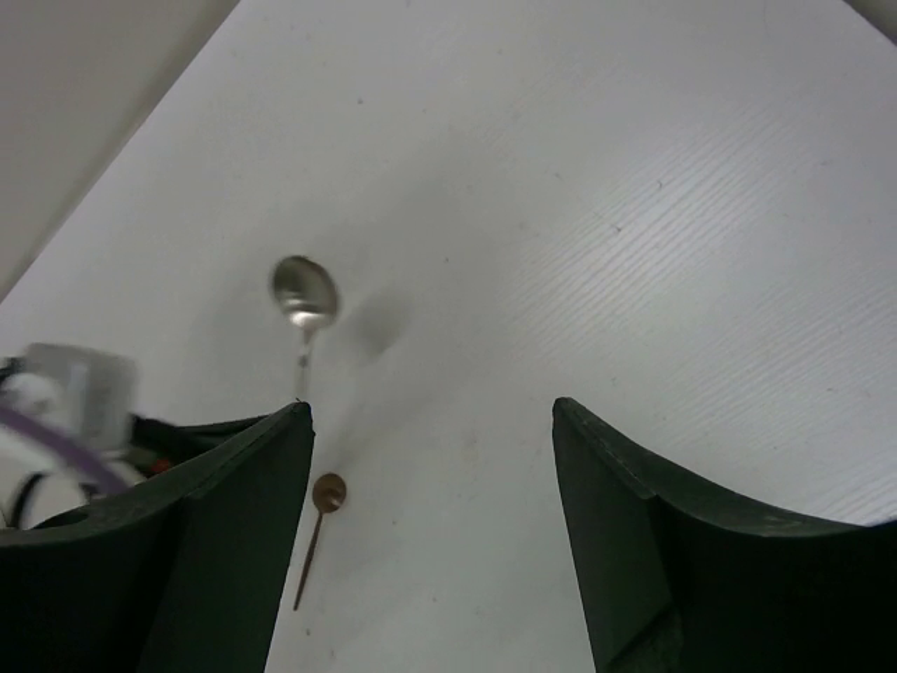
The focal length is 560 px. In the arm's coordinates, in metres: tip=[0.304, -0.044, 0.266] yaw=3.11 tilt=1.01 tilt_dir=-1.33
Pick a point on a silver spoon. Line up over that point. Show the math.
Silver spoon: pixel (303, 288)
Spot straight below the gripper: (590, 395)
Offset right in the image ≈ -0.161 m
Offset up in the image ≈ 0.070 m
Image right, in the arm's axes = (cos(yaw), sin(yaw)) = (cos(3.11), sin(3.11)) = (-1.000, 0.032)
Image up, in the arm's axes = (-sin(yaw), cos(yaw)) = (-0.032, -1.000)
Move = offset right × image right + offset up × image up = -0.161 × (-1.000, 0.032) + 0.070 × (-0.032, -1.000) = (0.159, -0.075) m
New position = tip + move = (0.304, -0.044) + (0.159, -0.075) = (0.463, -0.119) m
Distance to move = √(0.159² + (-0.075)²) = 0.176 m
Lined up before the move (within 0.02 m)? 0.176 ≥ 0.02, so no
